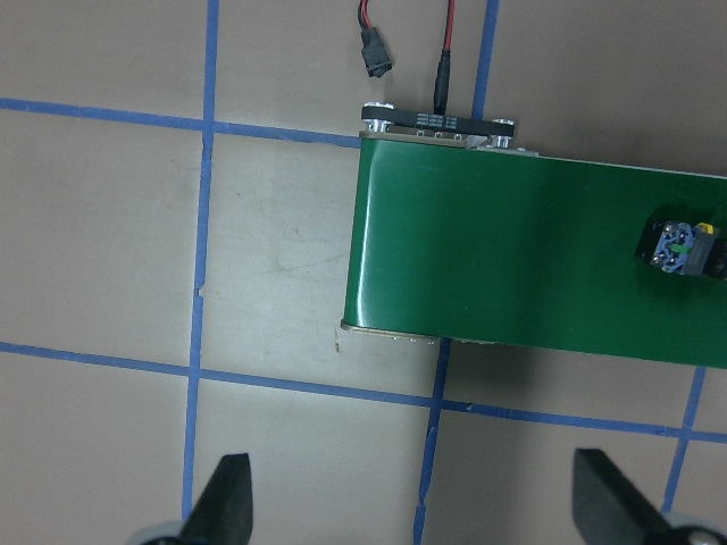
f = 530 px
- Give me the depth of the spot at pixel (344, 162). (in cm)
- Roughly 47.8 centimeters.
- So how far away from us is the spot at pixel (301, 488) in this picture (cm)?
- I'd say 54.1 centimeters.
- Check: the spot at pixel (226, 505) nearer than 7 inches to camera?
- Yep
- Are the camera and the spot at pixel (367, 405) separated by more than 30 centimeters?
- Yep
